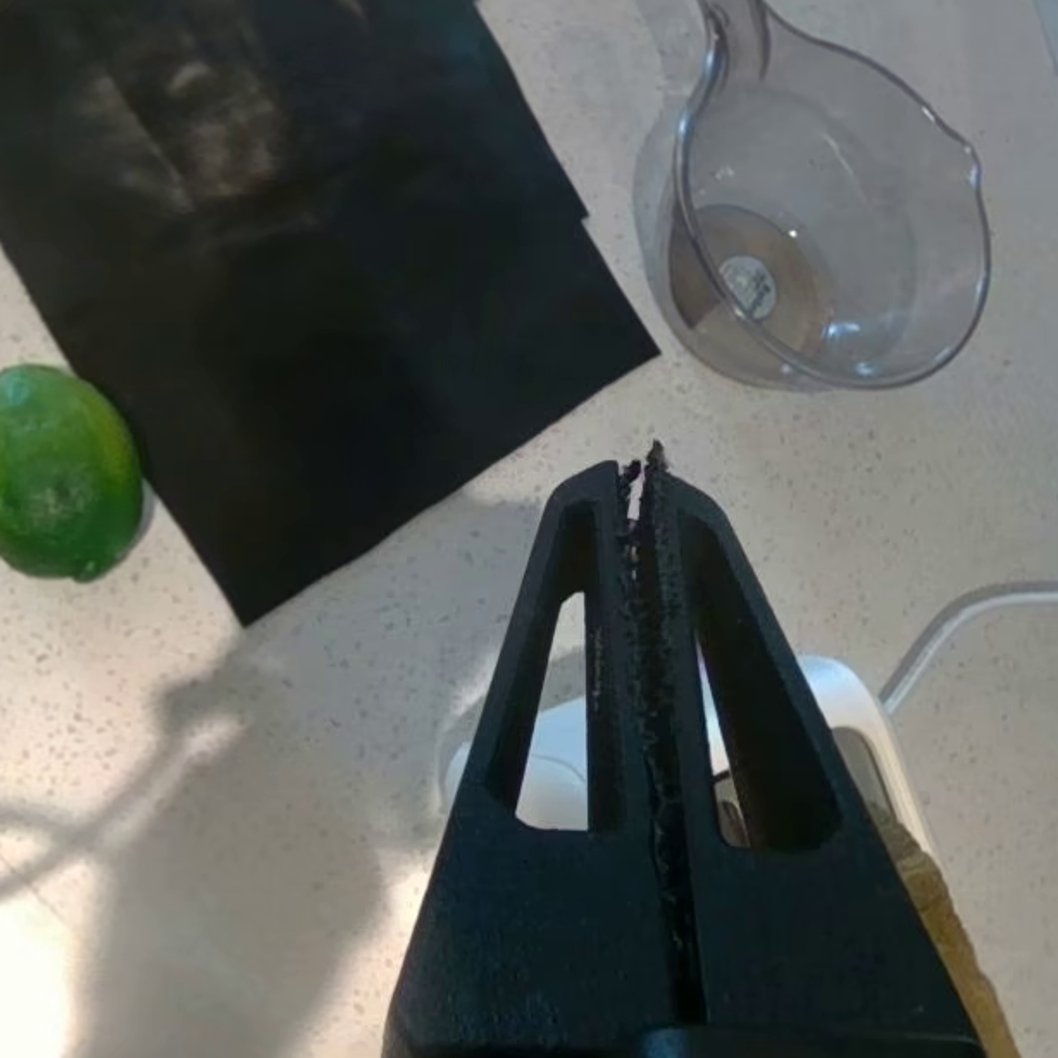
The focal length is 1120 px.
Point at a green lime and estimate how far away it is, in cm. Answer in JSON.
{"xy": [45, 447], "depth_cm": 39.1}
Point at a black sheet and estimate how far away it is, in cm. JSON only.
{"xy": [236, 128], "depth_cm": 47.4}
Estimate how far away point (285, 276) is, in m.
0.474
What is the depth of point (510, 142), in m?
0.522
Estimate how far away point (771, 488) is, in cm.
57.2
